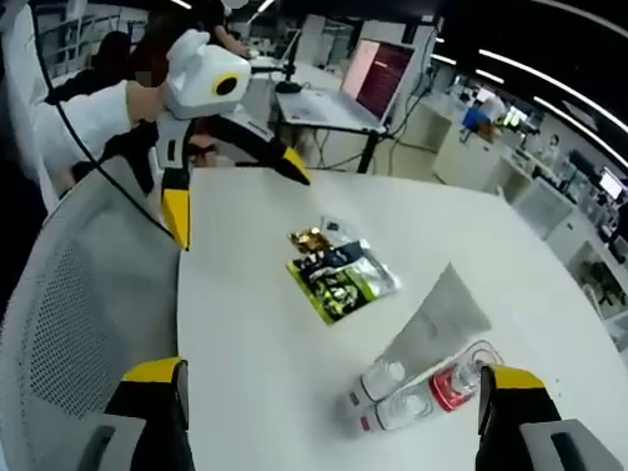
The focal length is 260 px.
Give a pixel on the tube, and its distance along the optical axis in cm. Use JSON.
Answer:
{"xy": [438, 317], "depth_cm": 18.5}

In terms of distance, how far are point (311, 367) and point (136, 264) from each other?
0.878 feet

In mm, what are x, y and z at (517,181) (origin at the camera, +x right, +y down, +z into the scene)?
(2007, -557, 2023)

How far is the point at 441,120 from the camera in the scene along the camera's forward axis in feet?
10.174

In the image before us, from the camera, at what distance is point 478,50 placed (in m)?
3.428

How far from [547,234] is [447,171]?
4.844 ft

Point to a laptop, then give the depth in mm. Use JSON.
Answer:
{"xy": [377, 76], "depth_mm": 640}

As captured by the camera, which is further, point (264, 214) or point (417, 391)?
point (264, 214)

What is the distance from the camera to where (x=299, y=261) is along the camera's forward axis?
406 millimetres

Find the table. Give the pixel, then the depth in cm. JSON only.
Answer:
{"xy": [224, 183], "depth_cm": 53.3}

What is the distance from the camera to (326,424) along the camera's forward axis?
0.765 feet

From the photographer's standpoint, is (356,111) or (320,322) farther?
(356,111)

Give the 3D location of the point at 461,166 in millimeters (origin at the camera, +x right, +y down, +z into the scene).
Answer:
(1562, -749, 2452)

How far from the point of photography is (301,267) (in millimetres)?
400

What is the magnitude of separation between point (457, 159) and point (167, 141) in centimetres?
293.7

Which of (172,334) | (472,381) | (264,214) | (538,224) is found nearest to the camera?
(472,381)

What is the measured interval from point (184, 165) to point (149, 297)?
0.183m

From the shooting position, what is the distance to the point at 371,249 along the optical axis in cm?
47.1

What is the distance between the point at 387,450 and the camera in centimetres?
21.5

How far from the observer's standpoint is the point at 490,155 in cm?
208.2

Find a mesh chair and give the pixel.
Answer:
(74,295)
